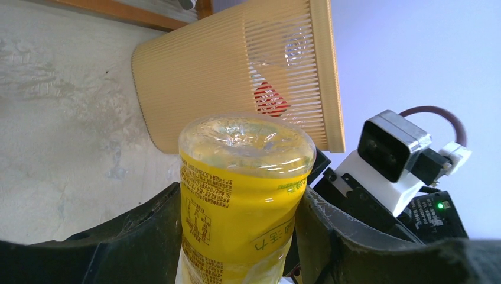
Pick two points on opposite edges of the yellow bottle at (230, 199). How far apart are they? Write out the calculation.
Real span ≈ 5.4 cm
Edges: (181, 199), (299, 199)
Apparent span = 299 - 181 = 118 px
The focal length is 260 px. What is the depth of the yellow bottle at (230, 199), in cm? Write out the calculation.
Distance = focal length · real span / apparent span = 260 · 5.4 / 118 = 11.9 cm
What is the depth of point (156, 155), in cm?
43.0
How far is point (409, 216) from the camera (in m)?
0.227
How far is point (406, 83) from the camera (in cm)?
57.2
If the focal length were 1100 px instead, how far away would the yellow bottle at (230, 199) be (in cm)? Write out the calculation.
Distance = focal length · real span / apparent span = 1100 · 5.4 / 118 = 50.3 cm
